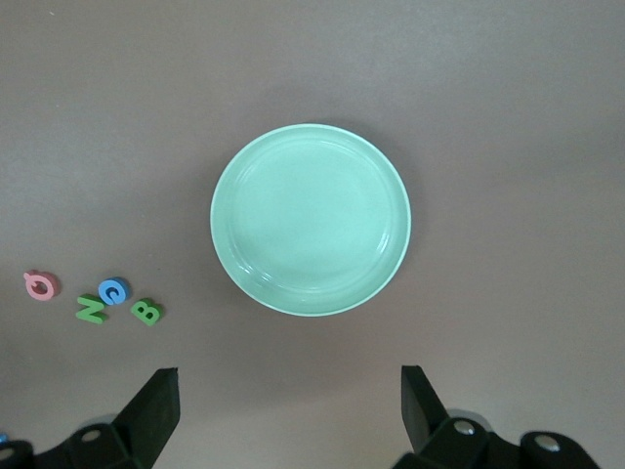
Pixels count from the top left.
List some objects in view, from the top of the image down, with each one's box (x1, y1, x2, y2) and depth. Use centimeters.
mint green plate: [211, 124, 410, 317], 39.6 cm
pink letter: [23, 271, 61, 301], 43.9 cm
blue letter: [99, 277, 131, 306], 43.2 cm
green letter: [76, 294, 107, 324], 43.5 cm
green letter: [131, 298, 162, 326], 44.2 cm

